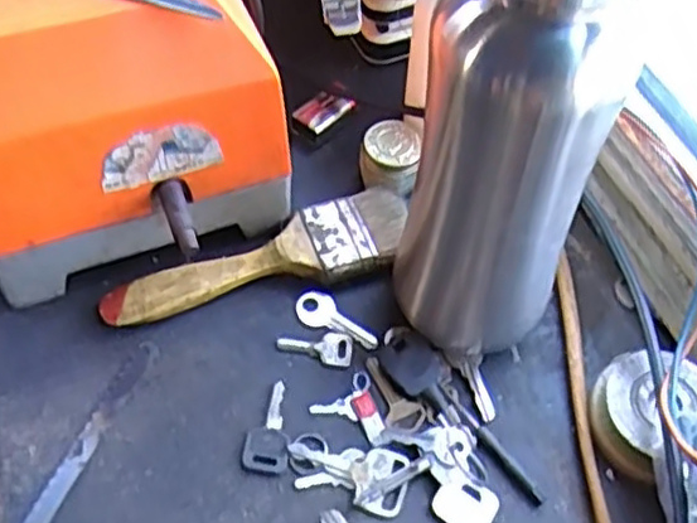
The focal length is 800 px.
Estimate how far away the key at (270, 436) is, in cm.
39.2
